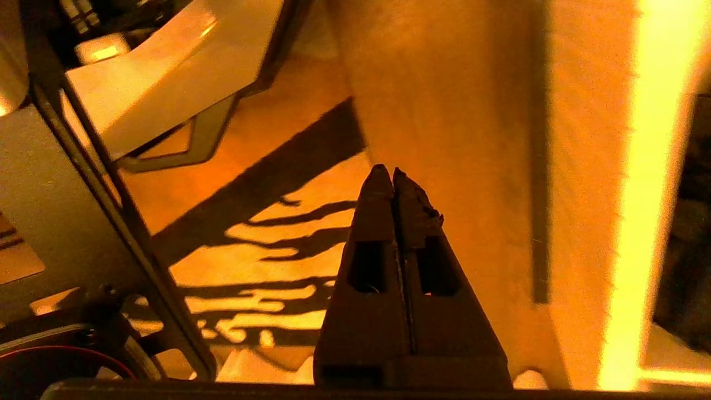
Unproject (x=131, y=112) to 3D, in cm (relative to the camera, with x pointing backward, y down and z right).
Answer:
(-37.4, -9.5, -23.7)

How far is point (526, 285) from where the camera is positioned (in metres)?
0.706

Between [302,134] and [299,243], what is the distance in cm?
24.0

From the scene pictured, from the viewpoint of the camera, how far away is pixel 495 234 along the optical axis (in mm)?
658

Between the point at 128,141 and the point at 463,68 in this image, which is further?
the point at 463,68

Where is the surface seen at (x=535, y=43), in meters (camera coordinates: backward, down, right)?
(-0.490, -0.221, 0.248)

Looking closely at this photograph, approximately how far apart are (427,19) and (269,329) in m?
0.767

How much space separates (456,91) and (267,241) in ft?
1.562

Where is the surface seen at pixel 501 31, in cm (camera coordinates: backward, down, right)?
(-48.9, -23.7, 20.1)

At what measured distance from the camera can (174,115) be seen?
38.4 centimetres

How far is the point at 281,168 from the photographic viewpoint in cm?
66.4

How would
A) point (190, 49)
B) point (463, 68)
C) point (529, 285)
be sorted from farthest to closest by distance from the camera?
1. point (529, 285)
2. point (463, 68)
3. point (190, 49)

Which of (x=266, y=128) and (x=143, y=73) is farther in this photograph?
(x=266, y=128)

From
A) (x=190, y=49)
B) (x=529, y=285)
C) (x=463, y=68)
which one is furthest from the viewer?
(x=529, y=285)

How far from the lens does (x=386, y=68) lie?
0.542 meters

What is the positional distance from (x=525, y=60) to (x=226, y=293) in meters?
0.777

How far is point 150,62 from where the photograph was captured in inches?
13.57

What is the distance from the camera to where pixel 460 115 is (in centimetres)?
55.9

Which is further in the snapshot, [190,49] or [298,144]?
[298,144]

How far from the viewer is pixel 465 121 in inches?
22.18

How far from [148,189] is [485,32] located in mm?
690

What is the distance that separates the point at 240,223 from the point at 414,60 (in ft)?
1.527

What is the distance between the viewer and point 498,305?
0.746m
